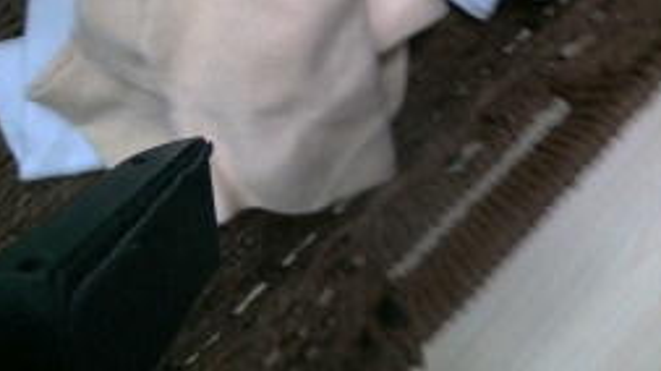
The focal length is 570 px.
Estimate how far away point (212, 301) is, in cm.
21.5
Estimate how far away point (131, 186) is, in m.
0.07
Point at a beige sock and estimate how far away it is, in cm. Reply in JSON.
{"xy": [215, 56], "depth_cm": 17.5}
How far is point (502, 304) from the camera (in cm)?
24.7
